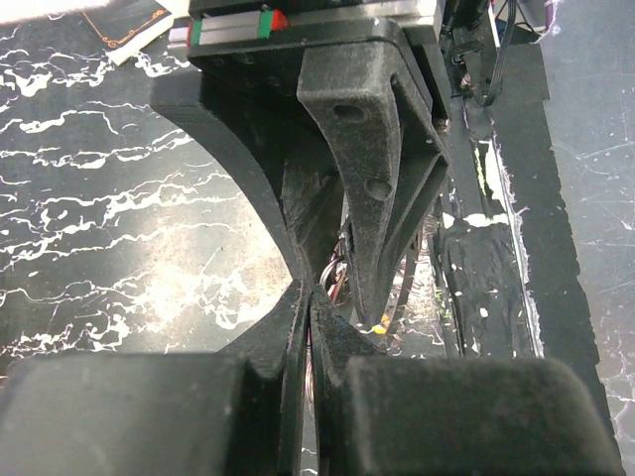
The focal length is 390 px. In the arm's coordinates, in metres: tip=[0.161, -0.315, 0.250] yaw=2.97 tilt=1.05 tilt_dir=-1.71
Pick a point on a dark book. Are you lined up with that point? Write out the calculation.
Dark book: pixel (126, 25)
Spot straight below the gripper: (322, 302)
Error right in the image ~ -0.220 m
Error up in the image ~ 0.305 m
Image right, in the arm's axes = (cos(yaw), sin(yaw)) = (cos(2.97), sin(2.97)) = (-0.985, 0.171)
Image up, in the arm's axes = (-sin(yaw), cos(yaw)) = (-0.171, -0.985)
Move = error right * image right + error up * image up = -0.220 * (-0.985, 0.171) + 0.305 * (-0.171, -0.985) = (0.165, -0.338) m
Goal = tip + move = (0.161, -0.315) + (0.165, -0.338) = (0.326, -0.653) m
Distance to move = sqrt(0.165**2 + (-0.338)**2) = 0.376 m
Lined up (within 0.02 m)? 0.376 >= 0.02, so no
